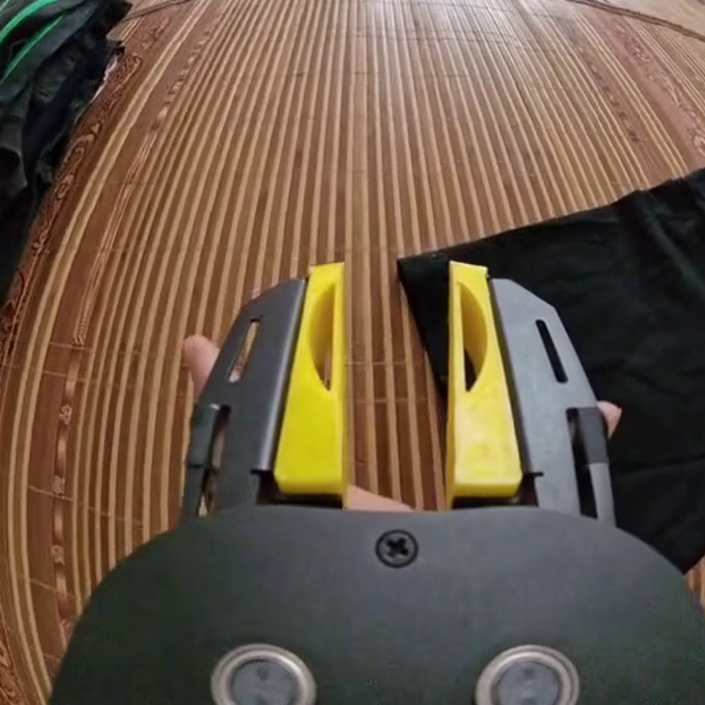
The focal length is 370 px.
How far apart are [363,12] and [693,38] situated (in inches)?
29.39

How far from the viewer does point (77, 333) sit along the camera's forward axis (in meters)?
0.280

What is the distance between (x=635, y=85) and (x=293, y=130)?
485 millimetres

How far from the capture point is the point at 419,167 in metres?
0.310

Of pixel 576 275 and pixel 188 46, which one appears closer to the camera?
pixel 576 275

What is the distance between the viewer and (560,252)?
10.67 inches

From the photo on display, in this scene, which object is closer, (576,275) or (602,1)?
(576,275)

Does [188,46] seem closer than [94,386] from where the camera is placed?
No

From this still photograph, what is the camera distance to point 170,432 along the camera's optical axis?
0.255 meters

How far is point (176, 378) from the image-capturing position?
10.52 inches

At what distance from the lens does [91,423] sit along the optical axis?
258 millimetres

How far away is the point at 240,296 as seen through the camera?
0.283 meters

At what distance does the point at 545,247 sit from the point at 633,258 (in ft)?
0.290

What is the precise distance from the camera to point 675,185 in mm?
279

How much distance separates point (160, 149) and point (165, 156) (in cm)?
1.6

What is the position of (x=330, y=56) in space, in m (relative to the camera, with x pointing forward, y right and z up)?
(0.368, -0.037, 0.361)

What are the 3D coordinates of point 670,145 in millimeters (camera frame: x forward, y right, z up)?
(303, 391, 234)

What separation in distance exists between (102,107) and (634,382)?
0.669m

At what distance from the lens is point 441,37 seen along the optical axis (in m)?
0.372

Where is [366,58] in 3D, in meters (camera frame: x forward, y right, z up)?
(0.363, 0.009, 0.354)

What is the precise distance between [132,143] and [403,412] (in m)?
0.403
